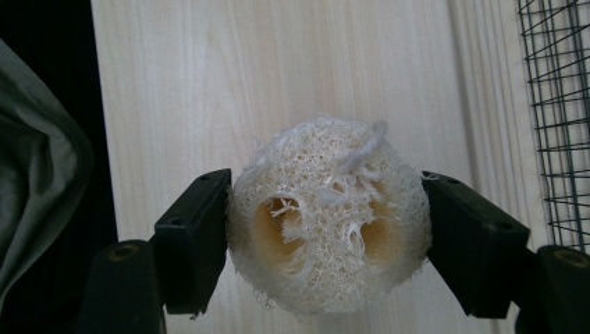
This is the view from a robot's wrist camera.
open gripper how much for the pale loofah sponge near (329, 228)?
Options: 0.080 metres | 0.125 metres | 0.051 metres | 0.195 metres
0.051 metres
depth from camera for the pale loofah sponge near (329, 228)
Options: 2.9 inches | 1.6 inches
2.9 inches
